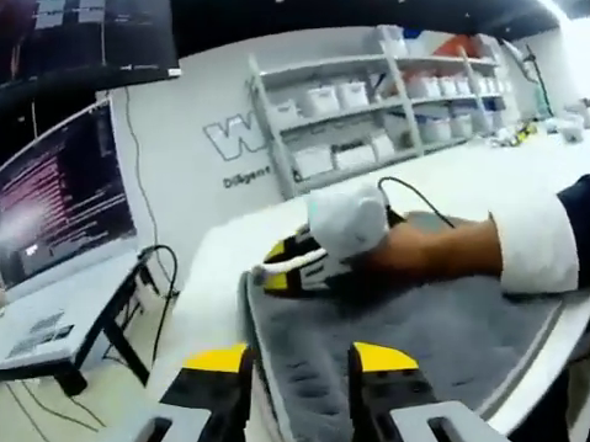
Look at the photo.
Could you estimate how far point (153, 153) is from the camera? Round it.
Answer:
That's 2.47 metres.
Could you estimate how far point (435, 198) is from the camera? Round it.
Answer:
That's 0.55 metres.
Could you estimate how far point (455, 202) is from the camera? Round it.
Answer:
That's 0.48 metres.
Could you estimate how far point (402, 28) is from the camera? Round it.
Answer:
That's 3.06 metres.
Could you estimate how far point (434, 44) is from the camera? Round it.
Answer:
That's 3.23 metres.
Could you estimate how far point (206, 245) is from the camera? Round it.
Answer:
That's 0.85 metres.
